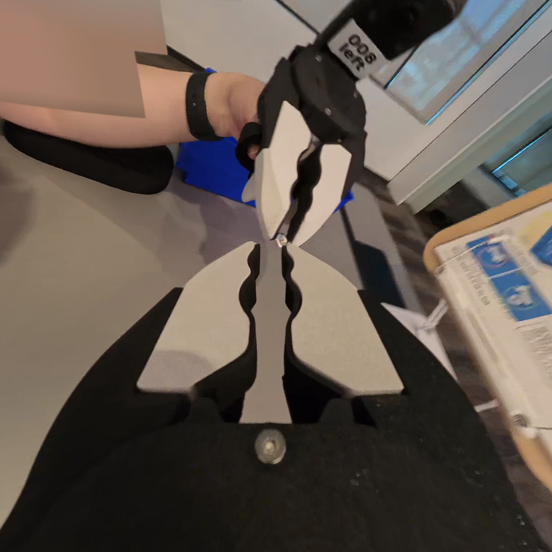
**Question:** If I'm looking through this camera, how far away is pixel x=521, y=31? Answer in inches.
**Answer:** 88.2 inches

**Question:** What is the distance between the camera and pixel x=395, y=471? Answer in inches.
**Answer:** 1.9 inches

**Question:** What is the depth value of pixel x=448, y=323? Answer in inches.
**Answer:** 86.9 inches

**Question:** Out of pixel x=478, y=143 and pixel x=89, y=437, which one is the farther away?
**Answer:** Pixel x=478, y=143

